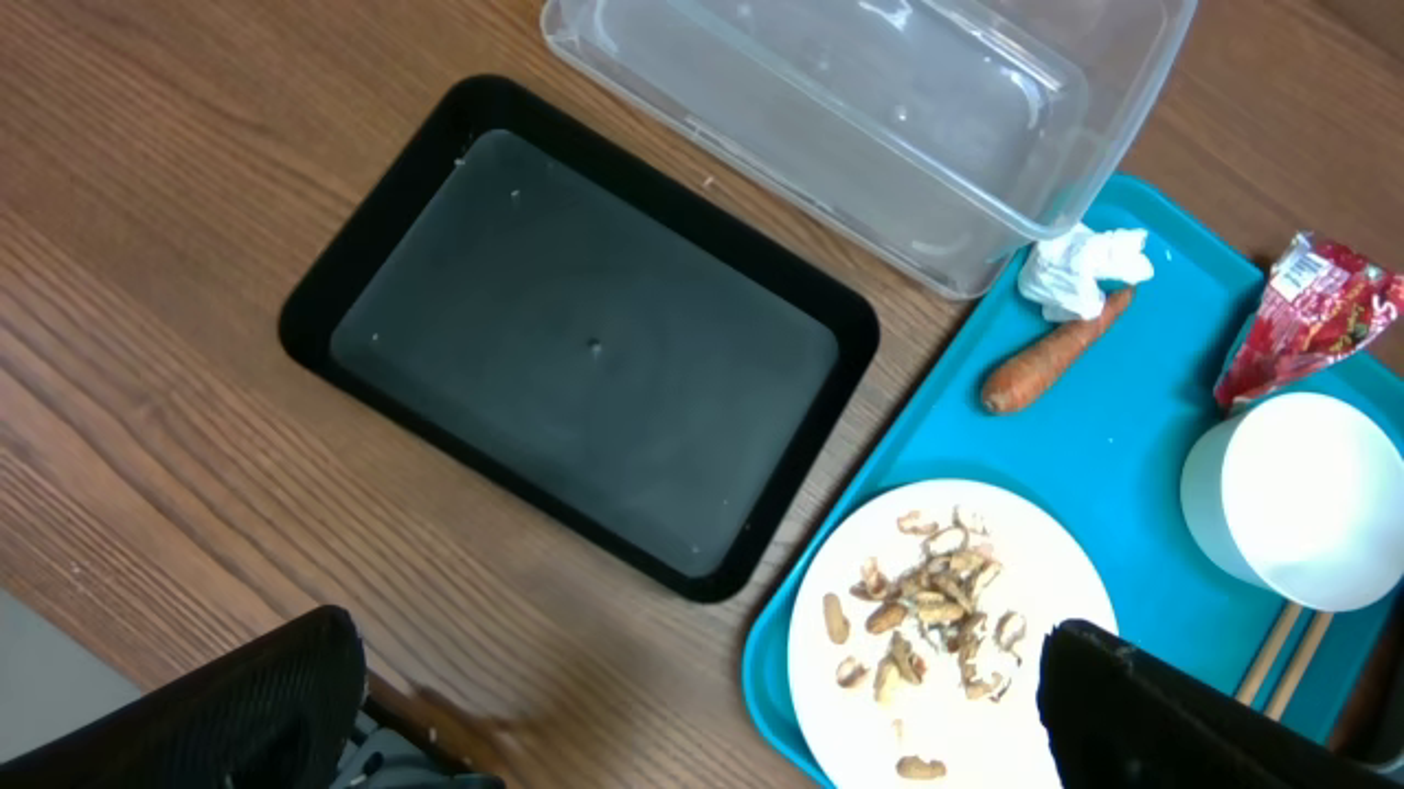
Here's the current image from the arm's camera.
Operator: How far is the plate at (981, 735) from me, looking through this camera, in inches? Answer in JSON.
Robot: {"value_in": 15.1}
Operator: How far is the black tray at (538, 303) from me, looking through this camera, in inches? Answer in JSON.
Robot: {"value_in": 15.7}
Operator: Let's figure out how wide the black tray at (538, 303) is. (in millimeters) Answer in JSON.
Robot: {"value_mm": 191}
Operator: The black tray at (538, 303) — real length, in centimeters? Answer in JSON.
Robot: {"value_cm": 27.5}
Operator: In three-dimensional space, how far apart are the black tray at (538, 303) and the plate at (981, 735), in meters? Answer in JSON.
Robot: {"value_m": 0.339}
